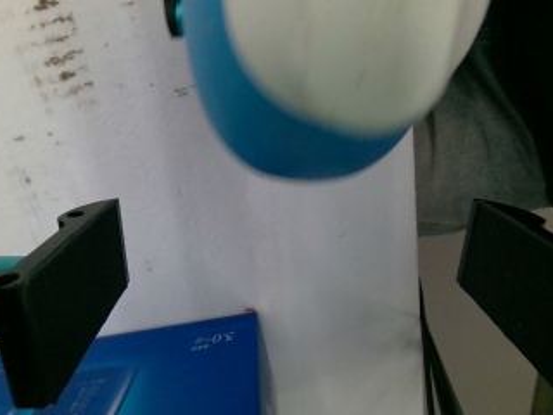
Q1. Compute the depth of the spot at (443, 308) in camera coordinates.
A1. about 114.5 cm

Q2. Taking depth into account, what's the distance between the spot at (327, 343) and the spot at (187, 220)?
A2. about 17.5 cm

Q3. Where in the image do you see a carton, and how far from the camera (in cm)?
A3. (170, 363), 28.1 cm

